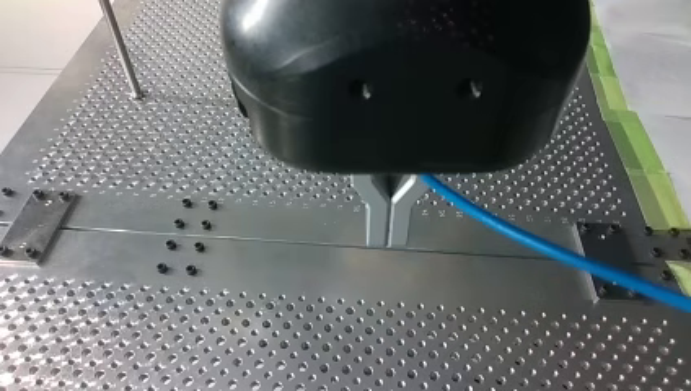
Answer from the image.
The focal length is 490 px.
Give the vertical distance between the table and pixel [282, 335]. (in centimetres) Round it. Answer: 0 centimeters.
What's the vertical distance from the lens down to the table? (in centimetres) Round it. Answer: 44 centimeters.
